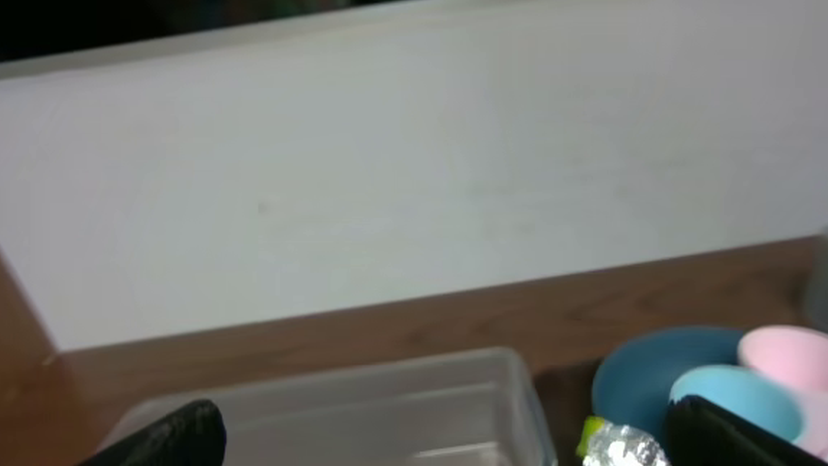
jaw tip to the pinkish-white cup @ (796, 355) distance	37.3cm
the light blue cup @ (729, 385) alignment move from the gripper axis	20.2cm right, then 15.7cm down
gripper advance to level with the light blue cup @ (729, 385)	18.7cm
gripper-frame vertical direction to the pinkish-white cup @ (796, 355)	down
